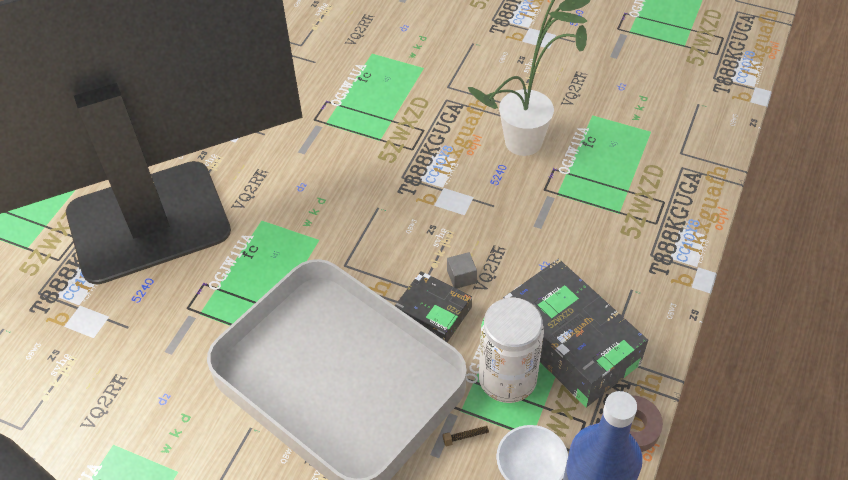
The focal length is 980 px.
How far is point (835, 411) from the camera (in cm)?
205.0
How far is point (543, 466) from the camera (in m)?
1.217
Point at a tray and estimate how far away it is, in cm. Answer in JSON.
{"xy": [338, 373], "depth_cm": 130.3}
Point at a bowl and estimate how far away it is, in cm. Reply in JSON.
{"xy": [532, 454], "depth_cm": 122.7}
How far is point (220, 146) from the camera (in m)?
1.557
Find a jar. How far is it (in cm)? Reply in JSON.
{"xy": [510, 349], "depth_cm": 116.7}
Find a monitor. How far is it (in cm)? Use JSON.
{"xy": [135, 115], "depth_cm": 130.1}
